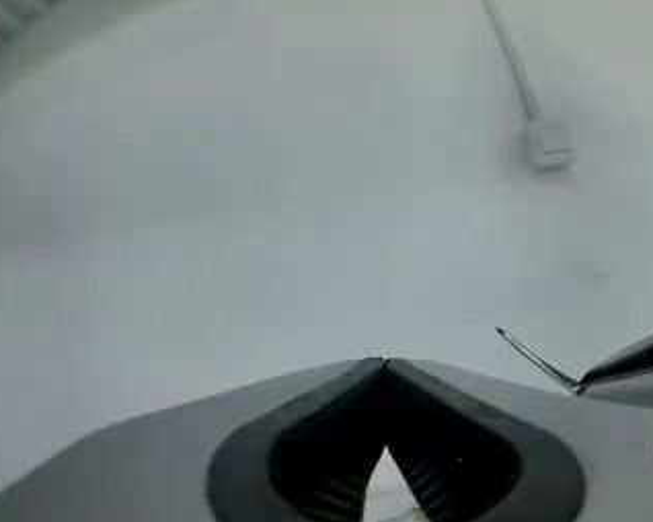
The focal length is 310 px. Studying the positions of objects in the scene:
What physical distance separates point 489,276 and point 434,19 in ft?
1.902

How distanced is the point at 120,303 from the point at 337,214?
536 mm

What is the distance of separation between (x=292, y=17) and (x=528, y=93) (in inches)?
23.03

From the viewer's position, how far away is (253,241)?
1.952ft

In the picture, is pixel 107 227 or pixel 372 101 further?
pixel 107 227

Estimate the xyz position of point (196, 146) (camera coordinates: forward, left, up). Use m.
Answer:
(0.647, 0.296, 0.245)

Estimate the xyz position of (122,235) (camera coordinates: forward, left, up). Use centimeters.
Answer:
(67.9, 48.0, 4.7)

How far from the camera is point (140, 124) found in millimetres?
699

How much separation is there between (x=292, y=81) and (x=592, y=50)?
703 mm

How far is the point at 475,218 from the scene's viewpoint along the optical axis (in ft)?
1.638

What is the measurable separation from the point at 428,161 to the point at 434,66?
220mm

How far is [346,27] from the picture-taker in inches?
23.16

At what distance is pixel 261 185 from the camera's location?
1.969 feet

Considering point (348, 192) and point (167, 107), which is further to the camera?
point (167, 107)

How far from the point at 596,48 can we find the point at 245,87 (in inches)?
32.77

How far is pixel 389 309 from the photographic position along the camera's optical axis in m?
0.526

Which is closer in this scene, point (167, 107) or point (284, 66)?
point (284, 66)

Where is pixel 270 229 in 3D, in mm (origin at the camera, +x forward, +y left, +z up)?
(589, 108, 59)

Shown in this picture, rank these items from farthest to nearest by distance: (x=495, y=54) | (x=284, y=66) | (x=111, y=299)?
(x=111, y=299)
(x=284, y=66)
(x=495, y=54)

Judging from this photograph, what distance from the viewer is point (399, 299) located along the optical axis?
0.523 m

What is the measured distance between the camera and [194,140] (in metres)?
0.650

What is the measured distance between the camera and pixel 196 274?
0.620 m

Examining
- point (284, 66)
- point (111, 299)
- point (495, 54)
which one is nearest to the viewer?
point (495, 54)
